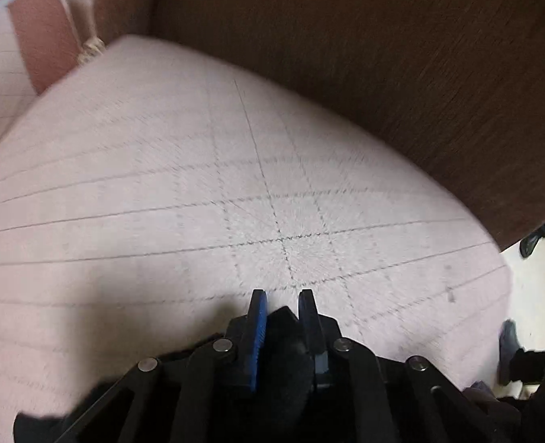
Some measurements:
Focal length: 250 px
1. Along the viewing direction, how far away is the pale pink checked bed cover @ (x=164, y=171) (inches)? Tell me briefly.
Looks like 8.2 inches.
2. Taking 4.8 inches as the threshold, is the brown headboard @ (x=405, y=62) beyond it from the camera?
yes
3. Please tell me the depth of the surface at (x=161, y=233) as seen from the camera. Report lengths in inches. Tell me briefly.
Depth: 7.2 inches.
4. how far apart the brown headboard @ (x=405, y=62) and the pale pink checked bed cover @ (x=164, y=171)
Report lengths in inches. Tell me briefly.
About 10.9 inches apart.
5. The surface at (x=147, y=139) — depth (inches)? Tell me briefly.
Roughly 8.7 inches.
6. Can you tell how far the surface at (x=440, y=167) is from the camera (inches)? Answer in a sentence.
That's 10.0 inches.
